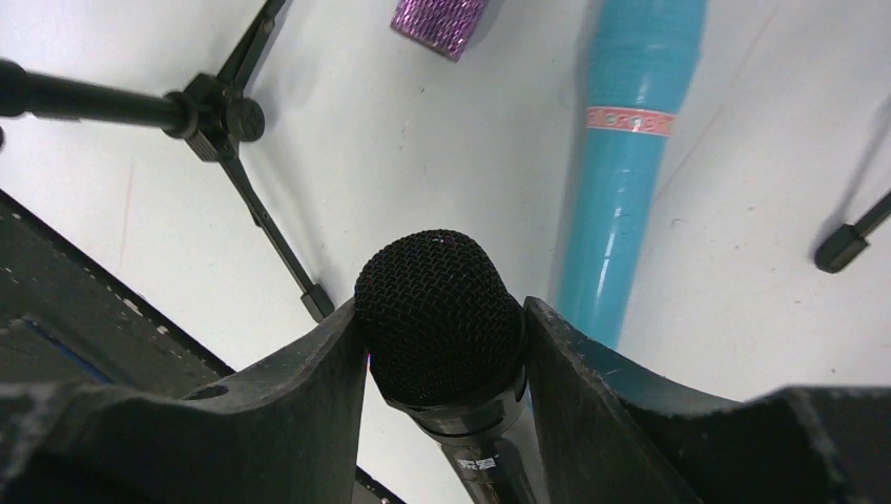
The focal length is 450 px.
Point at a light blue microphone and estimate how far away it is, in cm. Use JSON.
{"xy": [644, 49], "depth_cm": 17.6}
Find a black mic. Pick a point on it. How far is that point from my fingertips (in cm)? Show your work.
Where the fingertips would meet: at (447, 306), depth ≈ 14.9 cm
Black mic: at (437, 310), depth ≈ 12.0 cm
Forward = object depth - fingertip depth = 12.0 - 14.9 = -2.9 cm
Right of the fingertips ≈ -0.3 cm
Down from the fingertips ≈ -0.2 cm
Straight-line distance = √(forward² + right² + down²) = √((-2.9)² + (-0.3)² + (-0.2)²) = 2.9 cm
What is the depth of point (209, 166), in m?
0.265
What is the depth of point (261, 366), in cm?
8.8
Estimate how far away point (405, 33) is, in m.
0.206
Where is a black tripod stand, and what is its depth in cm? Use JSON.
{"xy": [205, 116], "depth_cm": 21.7}
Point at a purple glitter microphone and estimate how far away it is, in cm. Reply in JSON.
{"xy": [437, 21], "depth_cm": 20.0}
